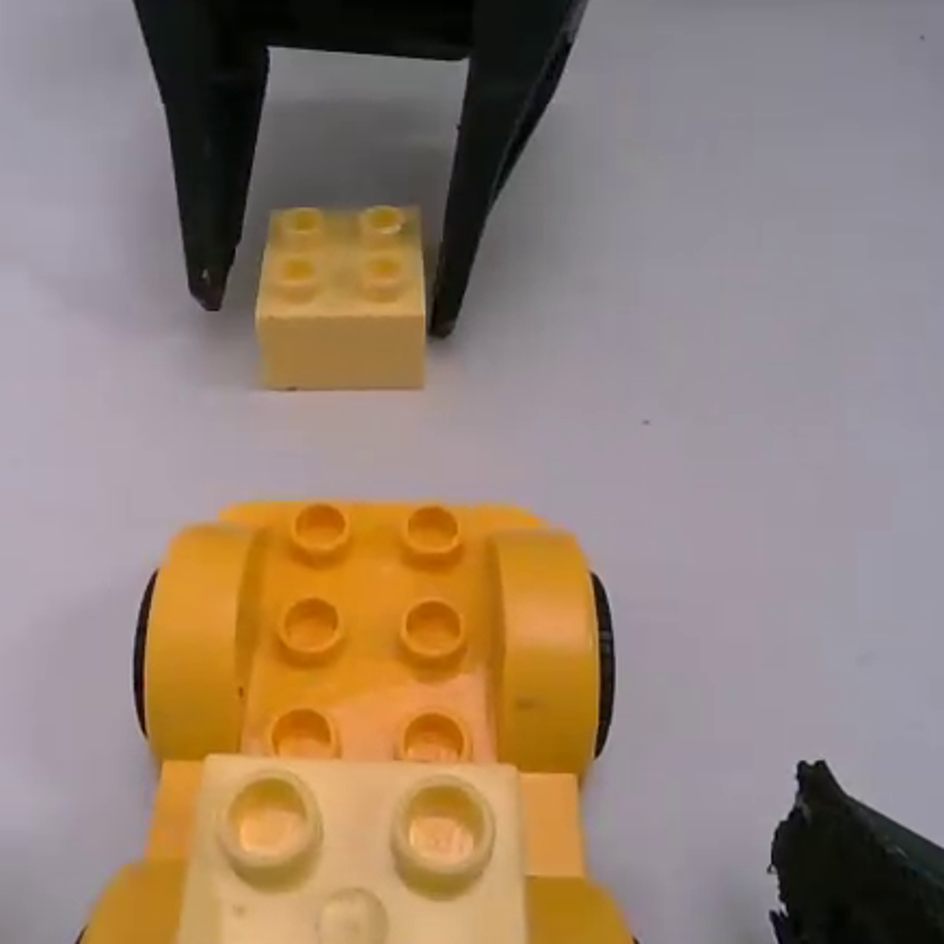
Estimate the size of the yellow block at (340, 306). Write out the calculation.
Real size ≈ 3.7 cm
Edge pixels: (340, 212), (340, 387)
Size in the image = 387 - 212 = 175 px
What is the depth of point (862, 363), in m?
0.173
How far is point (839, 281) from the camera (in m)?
0.188
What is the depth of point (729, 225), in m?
0.202
